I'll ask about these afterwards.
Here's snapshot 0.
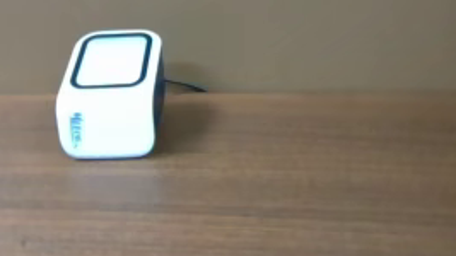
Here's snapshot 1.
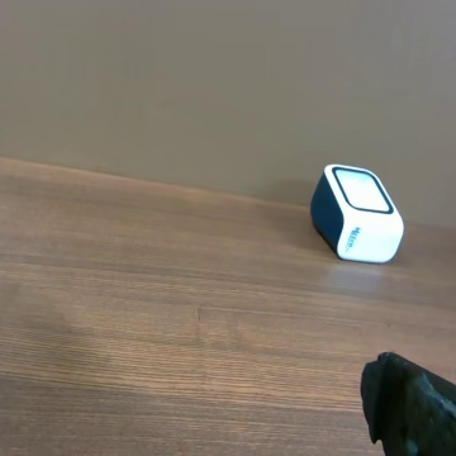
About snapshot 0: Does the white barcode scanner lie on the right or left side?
left
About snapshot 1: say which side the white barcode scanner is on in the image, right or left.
right
